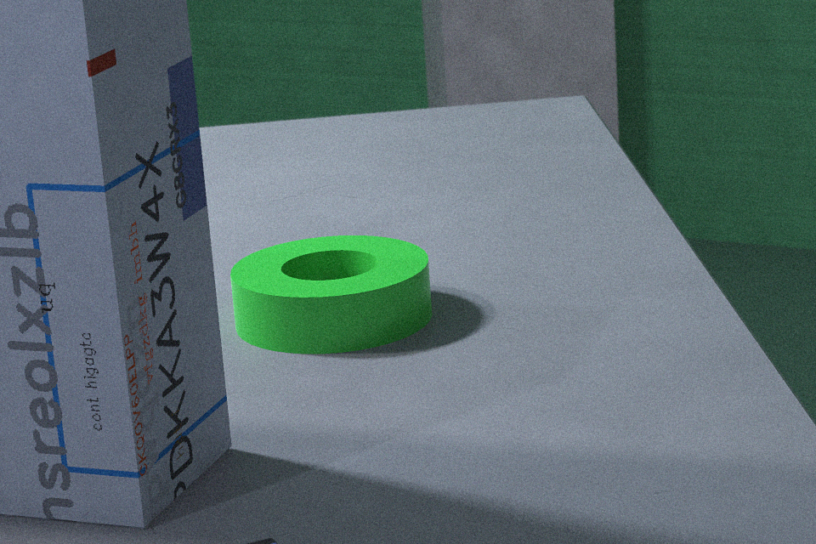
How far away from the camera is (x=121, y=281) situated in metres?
0.523

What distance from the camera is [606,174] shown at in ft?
2.740

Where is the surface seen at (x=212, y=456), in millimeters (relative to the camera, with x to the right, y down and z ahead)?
(-54, 51, 577)

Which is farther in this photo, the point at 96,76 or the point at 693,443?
the point at 693,443

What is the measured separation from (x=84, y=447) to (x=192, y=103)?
96 millimetres

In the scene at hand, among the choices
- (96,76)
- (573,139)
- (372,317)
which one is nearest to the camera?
(96,76)

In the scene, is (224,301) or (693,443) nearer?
(693,443)

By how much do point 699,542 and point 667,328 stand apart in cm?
15.6

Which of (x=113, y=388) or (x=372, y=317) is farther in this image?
(x=372, y=317)

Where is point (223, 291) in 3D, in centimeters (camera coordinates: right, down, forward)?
(-6.4, 0.7, 72.5)

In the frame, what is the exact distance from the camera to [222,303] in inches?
28.09

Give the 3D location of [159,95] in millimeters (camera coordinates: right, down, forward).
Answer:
(-64, -46, 537)

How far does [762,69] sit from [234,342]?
258.9 cm

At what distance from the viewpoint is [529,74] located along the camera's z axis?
3066 millimetres

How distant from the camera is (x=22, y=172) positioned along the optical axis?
1.702 ft

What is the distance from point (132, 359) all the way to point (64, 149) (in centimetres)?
5.7

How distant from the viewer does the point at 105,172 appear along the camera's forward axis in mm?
512

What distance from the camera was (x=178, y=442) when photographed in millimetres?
557

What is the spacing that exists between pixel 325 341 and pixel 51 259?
0.150 meters

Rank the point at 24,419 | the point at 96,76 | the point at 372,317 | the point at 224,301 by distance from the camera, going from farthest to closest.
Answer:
the point at 224,301 > the point at 372,317 > the point at 24,419 > the point at 96,76

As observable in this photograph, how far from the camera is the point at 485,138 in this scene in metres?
0.903

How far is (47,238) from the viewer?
1.713 feet

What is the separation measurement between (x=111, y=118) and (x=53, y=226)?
31 mm
